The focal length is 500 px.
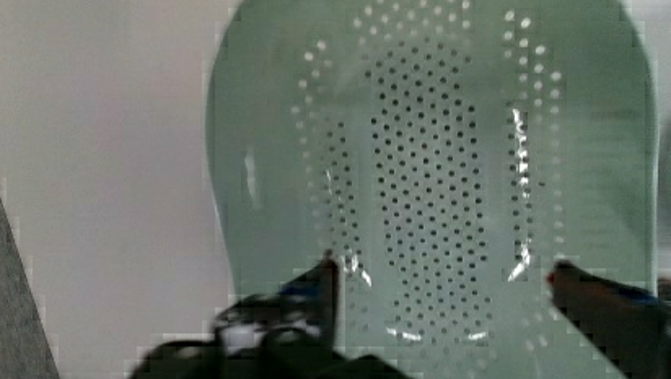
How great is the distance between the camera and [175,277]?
0.992 feet

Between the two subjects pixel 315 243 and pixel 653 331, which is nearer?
pixel 653 331

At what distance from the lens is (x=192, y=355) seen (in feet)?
0.32

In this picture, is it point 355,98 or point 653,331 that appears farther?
point 355,98

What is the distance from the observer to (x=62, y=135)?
272mm

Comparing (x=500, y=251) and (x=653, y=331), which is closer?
(x=653, y=331)

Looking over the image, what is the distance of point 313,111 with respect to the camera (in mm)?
282

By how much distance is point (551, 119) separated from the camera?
278 mm

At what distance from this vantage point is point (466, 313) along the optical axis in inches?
11.23

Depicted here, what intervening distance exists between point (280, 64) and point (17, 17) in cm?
13.5

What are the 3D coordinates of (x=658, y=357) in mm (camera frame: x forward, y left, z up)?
(115, -75, -39)

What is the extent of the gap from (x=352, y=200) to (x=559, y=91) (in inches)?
5.12

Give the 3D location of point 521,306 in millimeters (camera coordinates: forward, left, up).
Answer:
(282, -105, -66)

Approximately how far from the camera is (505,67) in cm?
27.7

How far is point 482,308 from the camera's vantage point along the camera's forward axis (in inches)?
11.19

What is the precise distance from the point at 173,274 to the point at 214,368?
220 mm

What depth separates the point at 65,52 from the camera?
265 millimetres

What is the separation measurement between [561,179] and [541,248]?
40mm

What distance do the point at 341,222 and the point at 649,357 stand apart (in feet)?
0.61

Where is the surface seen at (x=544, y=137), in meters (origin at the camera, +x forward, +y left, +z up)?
(0.279, -0.117, 0.029)

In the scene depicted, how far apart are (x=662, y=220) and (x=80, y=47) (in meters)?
0.34
